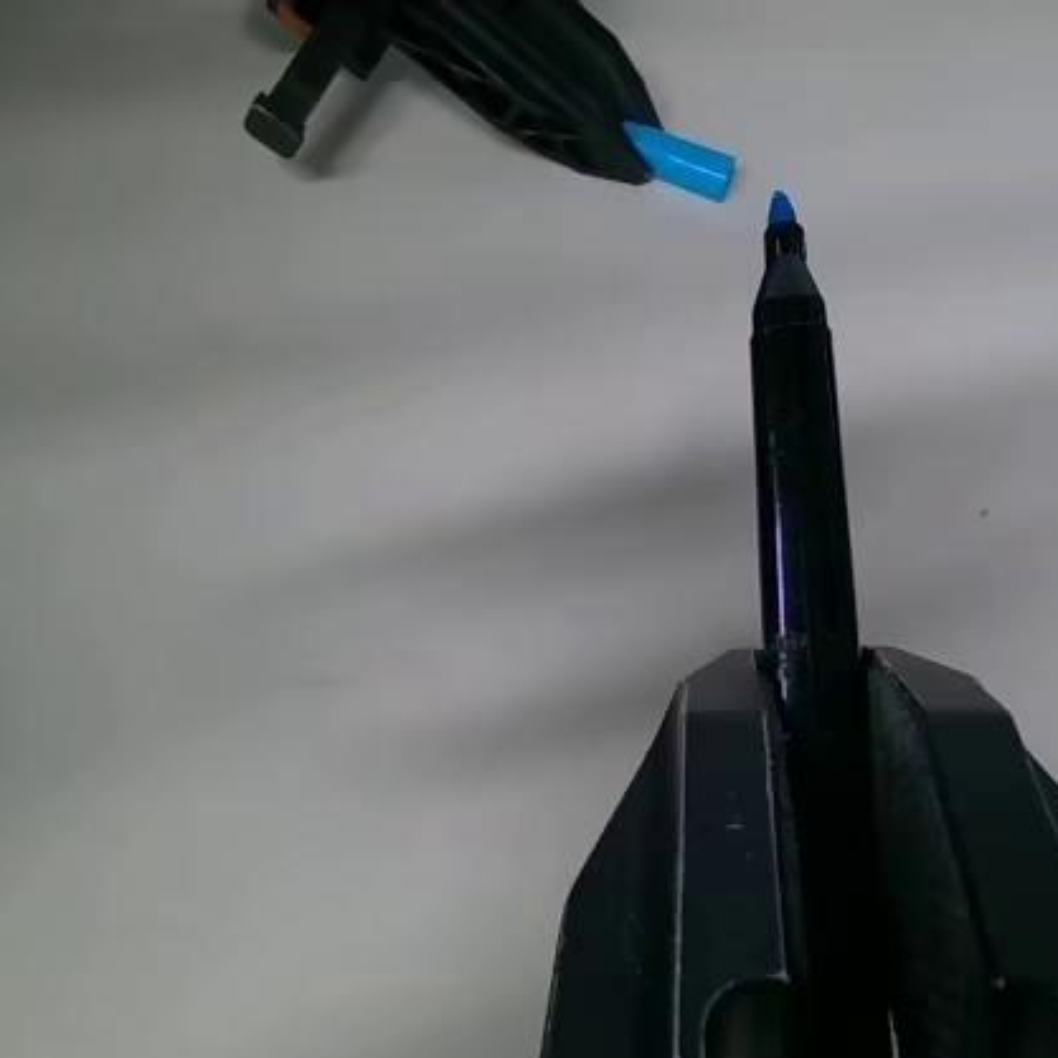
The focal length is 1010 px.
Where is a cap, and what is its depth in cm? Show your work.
Location: (681, 158)
Edges: (638, 148), (731, 181)
Size in the image = sqrt((731 - 638)^2 + (181 - 148)^2) = 99 px
Physical size: about 2.7 cm
Distance from the camera = focal length * physical size / size in the image = 1010 * 2.7 / 99 = 27.5 cm
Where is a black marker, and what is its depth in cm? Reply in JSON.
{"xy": [800, 445], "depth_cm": 10.5}
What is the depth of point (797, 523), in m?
0.10
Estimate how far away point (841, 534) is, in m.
0.10
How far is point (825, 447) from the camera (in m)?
0.10
